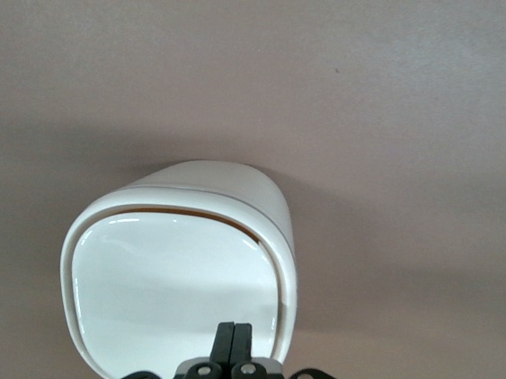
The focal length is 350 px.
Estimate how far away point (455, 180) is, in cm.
27.8
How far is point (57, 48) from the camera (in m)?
0.269
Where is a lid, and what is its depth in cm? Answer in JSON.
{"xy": [159, 277], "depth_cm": 17.2}
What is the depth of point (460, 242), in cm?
29.5
